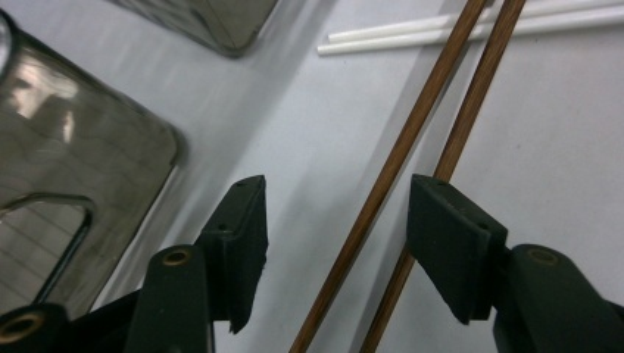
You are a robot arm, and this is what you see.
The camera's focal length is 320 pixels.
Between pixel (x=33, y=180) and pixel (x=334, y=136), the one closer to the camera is pixel (x=33, y=180).
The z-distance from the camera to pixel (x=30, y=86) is 0.067m.
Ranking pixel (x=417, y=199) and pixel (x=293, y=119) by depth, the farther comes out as pixel (x=293, y=119).
